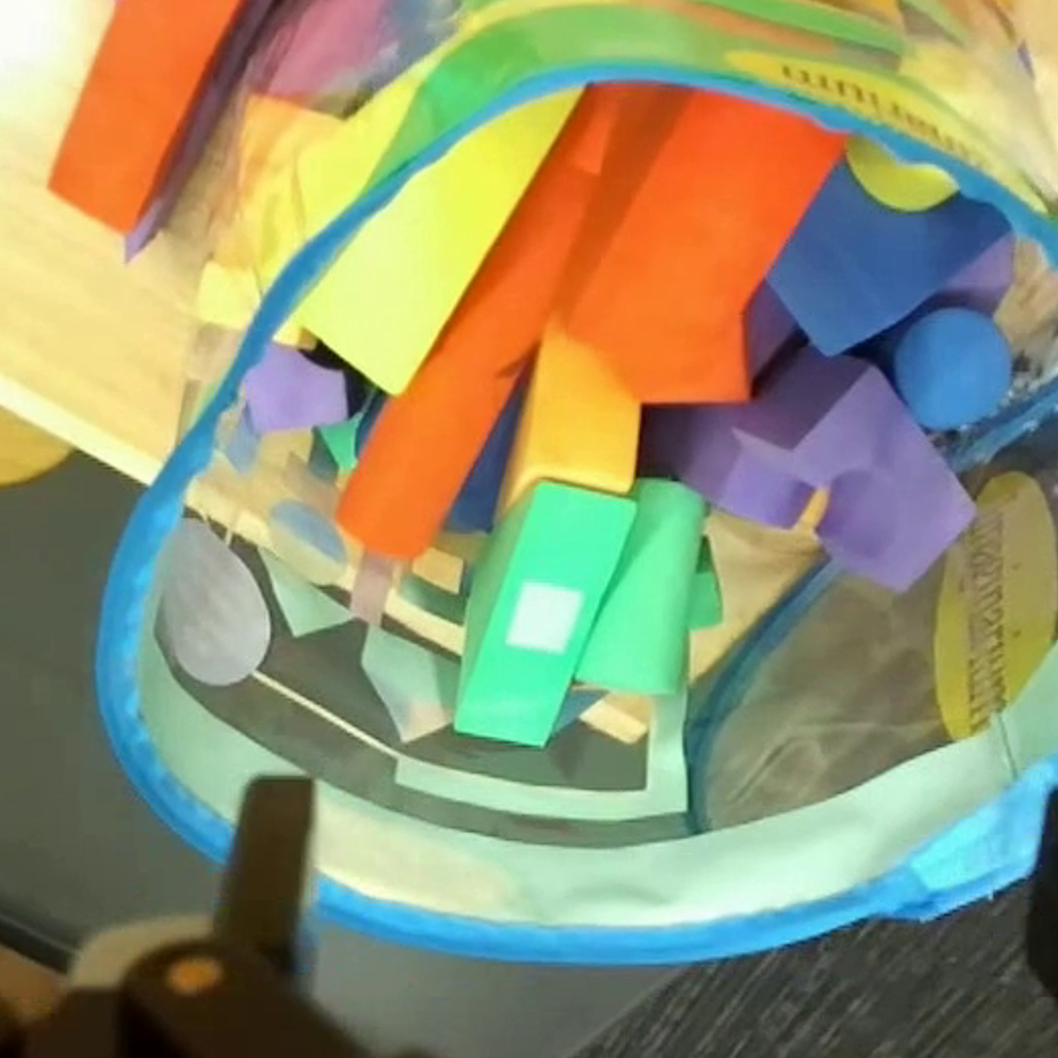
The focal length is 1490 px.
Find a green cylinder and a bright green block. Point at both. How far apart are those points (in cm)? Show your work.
Green cylinder: at (644, 585), depth ≈ 54.4 cm
Bright green block: at (545, 610), depth ≈ 53.7 cm
Difference in the image plane ≈ 3.8 cm
Depth difference = 54.4 − 53.7 = 0.7 cm
Distance = √(difference in the image plane² + depth difference²) = √(3.8² + 0.7²) = 3.9 cm
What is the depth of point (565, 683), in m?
0.56
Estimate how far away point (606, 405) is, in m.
0.51
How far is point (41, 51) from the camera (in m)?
0.62
